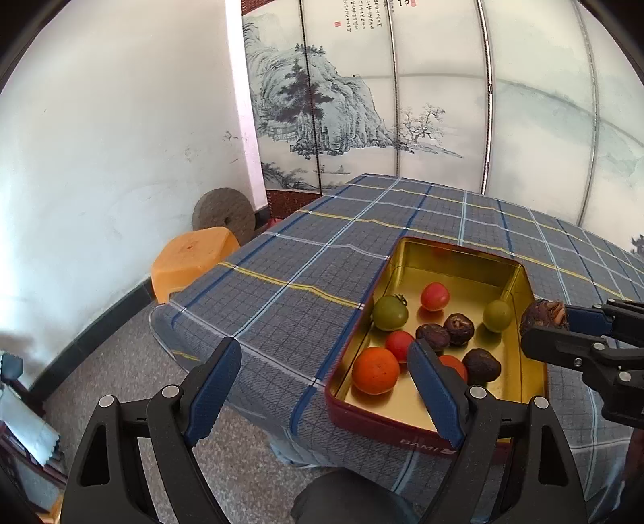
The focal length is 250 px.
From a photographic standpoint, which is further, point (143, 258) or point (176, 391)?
point (143, 258)

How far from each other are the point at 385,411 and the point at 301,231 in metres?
0.342

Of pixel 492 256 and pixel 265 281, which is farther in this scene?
pixel 265 281

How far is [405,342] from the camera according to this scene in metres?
0.205

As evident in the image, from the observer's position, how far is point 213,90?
46.05 inches

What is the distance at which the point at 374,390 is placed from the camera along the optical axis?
0.178 m

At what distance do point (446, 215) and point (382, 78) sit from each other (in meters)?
0.944

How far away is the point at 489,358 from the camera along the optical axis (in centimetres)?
17.4

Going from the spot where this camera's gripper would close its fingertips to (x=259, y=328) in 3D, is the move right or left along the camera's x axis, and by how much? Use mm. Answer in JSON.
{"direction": "left", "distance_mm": 70}

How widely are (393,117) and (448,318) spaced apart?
3.801 feet

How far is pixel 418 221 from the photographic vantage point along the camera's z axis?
449mm

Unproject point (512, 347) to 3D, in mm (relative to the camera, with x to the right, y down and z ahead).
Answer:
(208, 82, 204)

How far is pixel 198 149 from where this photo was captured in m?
1.280

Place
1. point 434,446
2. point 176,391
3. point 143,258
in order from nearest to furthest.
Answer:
point 176,391
point 434,446
point 143,258

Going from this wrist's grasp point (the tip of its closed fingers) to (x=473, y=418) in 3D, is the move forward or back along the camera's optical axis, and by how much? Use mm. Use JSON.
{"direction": "back", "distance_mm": 73}

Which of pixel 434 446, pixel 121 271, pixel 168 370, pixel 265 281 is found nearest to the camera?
pixel 434 446

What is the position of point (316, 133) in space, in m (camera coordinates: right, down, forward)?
(-0.033, -0.812, 1.282)

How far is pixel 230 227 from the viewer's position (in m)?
1.557

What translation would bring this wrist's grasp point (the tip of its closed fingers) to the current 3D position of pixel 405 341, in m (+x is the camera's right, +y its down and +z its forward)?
(0.073, 0.026, 0.075)

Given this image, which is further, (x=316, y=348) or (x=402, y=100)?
(x=402, y=100)

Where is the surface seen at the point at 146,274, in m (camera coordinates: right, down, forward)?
(-1.077, 0.009, 1.241)

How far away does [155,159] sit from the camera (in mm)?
1066

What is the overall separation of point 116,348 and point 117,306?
25.8cm

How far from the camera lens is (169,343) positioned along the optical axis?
1.084ft

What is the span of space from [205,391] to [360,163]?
54.21 inches

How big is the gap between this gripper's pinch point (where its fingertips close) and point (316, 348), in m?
0.119

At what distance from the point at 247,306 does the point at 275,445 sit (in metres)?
0.520
